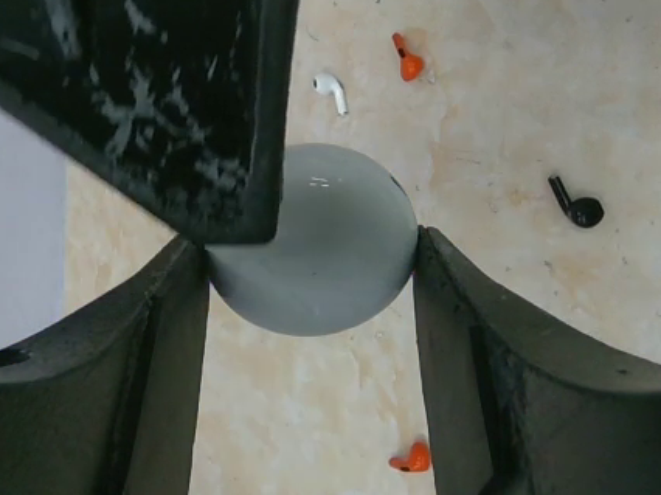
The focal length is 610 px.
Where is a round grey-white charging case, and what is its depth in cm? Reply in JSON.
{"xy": [320, 250], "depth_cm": 12.8}
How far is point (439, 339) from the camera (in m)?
0.119
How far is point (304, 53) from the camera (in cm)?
42.6
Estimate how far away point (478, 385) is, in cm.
9.2
